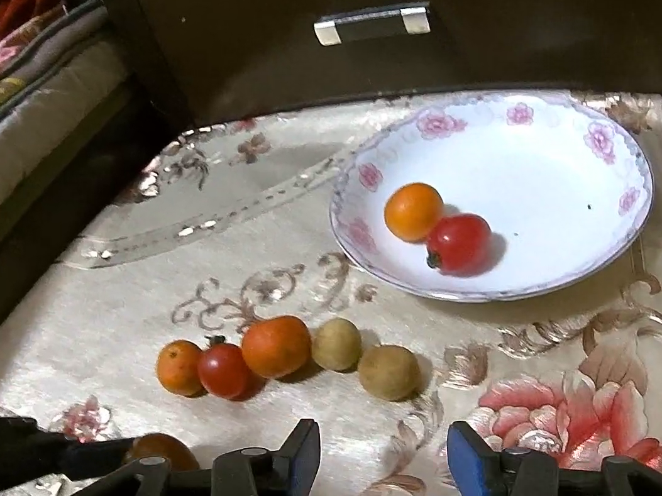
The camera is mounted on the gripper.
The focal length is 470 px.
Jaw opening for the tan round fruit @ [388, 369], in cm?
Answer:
approximately 2.7 cm
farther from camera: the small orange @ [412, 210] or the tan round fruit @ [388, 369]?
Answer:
the small orange
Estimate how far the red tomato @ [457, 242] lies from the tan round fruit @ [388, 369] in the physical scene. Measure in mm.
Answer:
approximately 70 mm
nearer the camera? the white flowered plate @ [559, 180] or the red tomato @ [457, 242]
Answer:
the red tomato
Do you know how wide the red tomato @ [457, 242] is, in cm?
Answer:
approximately 3.0 cm
